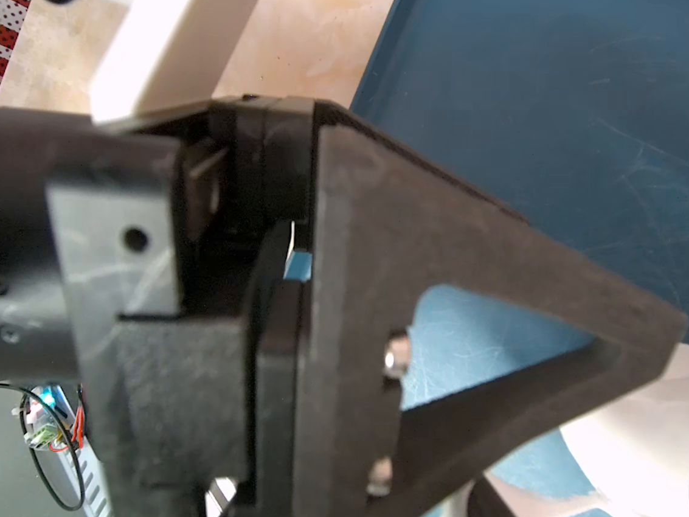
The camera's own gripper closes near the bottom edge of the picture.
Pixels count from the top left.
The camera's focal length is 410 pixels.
[request] sideways + vertical offset from gripper axis to the blue tray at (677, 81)
Use centimeters.
[reply] right 11.6 and up 8.0
[request] Teleop check — nudging the hand 24 cm forward, would it still be short of the blue tray? Write 1 for yes and 0 for no.
[reply] 0
